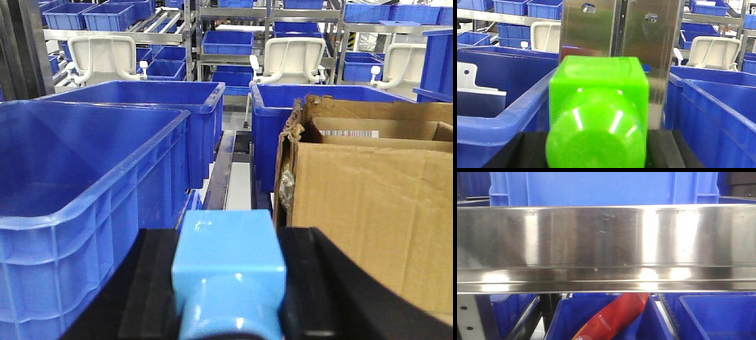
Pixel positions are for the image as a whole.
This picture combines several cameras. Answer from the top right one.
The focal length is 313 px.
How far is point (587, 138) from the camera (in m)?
0.08
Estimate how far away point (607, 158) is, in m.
0.09
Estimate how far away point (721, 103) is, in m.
0.40
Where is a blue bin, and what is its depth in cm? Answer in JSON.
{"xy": [472, 121], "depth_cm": 20.4}
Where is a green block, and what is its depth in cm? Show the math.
Pixel: (598, 115)
Edges: (547, 140), (646, 145)
Span in pixels = √((646 - 547)² + (145 - 140)²) = 99 px
True span ≈ 2.9 cm
Depth = focal length · true span / span in pixels = 313 · 2.9 / 99 = 9.2 cm
